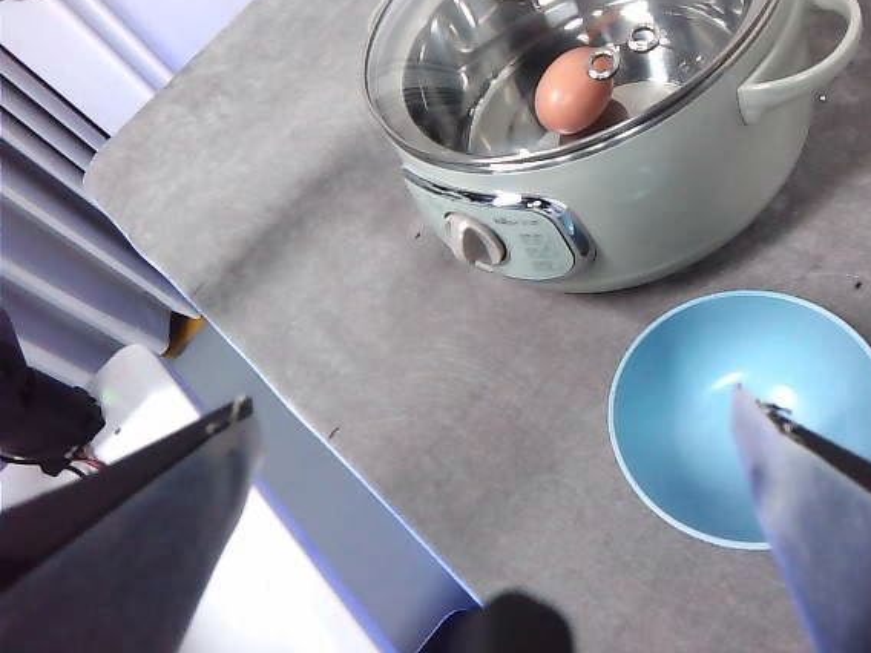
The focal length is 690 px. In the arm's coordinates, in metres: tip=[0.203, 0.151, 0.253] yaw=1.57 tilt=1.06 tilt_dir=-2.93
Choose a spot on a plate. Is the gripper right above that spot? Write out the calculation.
Plate: pixel (675, 423)
Going straight down, the gripper lands at: (678, 646)
Error right in the picture ~ 0.016 m
Error up in the picture ~ 0.097 m
Picture right, in the arm's axes = (cos(yaw), sin(yaw)) = (cos(1.57), sin(1.57)) = (0.001, 1.000)
Picture up, in the arm's axes = (-sin(yaw), cos(yaw)) = (-1.000, 0.001)
Move = error right * picture right + error up * picture up = 0.016 * (0.001, 1.000) + 0.097 * (-1.000, 0.001) = (-0.097, 0.016) m
New position = tip + move = (0.203, 0.151) + (-0.097, 0.016) = (0.106, 0.167) m
Length of the move = sqrt((-0.097)**2 + 0.016**2) = 0.098 m
Lined up (within 0.02 m)? 0.098 >= 0.02, so no
